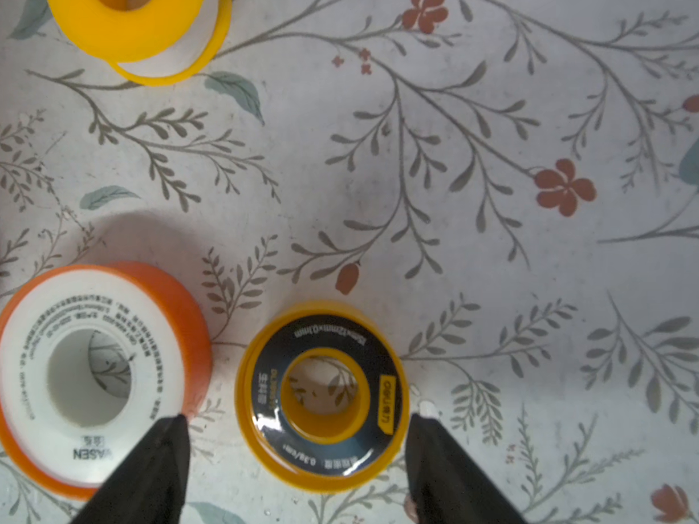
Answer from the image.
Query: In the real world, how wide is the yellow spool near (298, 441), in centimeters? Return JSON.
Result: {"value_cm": 5.7}
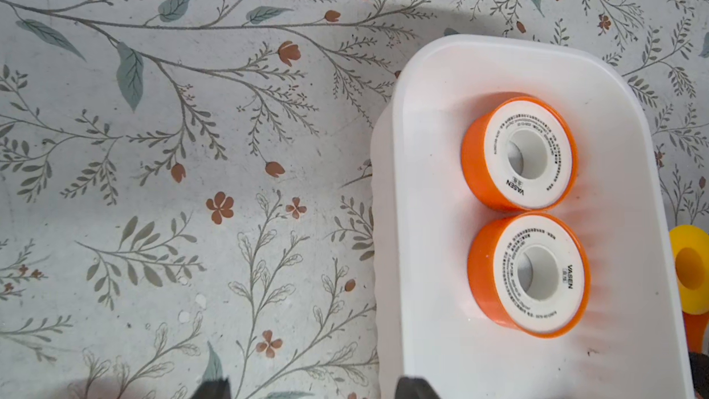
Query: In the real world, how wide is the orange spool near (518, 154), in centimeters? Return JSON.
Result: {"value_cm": 7.5}
